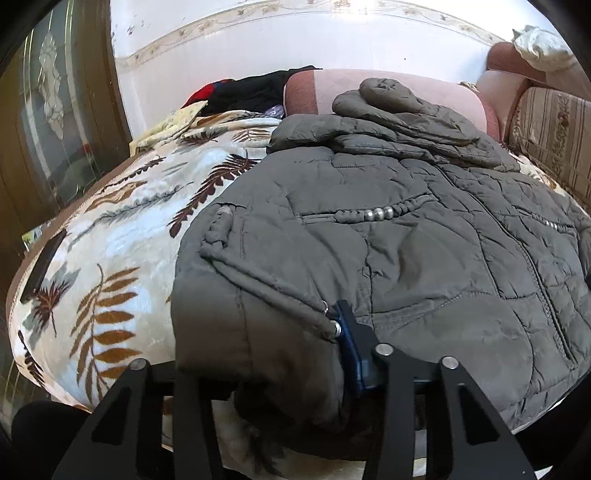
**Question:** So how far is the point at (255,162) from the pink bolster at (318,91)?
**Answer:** My estimate is 41.5 centimeters.

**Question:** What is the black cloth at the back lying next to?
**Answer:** The black cloth is lying next to a red cloth.

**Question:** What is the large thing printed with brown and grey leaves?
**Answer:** It is a leaf-patterned fabric cover, like a bedsheet, spread out under other things.

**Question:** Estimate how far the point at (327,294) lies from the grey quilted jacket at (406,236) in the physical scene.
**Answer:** Close to 7.2 centimeters.

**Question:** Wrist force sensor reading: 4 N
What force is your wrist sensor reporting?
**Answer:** My wrist force sensor is reporting 4 N.

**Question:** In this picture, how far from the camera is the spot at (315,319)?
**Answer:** That's 8.3 centimeters.

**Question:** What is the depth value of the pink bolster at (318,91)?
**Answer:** Depth: 56.7 centimeters.

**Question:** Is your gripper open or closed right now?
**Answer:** It looks open.

